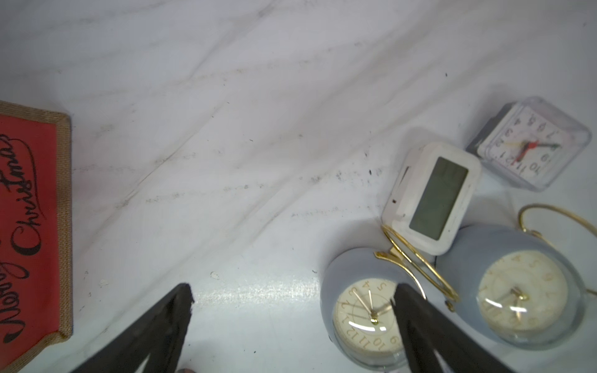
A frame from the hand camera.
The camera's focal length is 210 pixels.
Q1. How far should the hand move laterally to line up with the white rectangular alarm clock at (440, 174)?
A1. My estimate is 129 millimeters right.

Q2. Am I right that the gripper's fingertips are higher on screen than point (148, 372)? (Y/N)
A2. Y.

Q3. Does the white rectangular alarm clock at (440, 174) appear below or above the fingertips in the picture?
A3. The white rectangular alarm clock at (440, 174) appears above the fingertips in the picture.

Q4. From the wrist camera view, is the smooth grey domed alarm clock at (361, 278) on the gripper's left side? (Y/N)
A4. N

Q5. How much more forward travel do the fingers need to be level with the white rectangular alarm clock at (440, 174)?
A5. 104 millimeters in the pointing direction.

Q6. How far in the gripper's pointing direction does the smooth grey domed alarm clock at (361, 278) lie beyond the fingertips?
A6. Roughly 56 millimeters.

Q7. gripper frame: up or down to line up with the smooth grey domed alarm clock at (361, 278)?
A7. Move the gripper down.

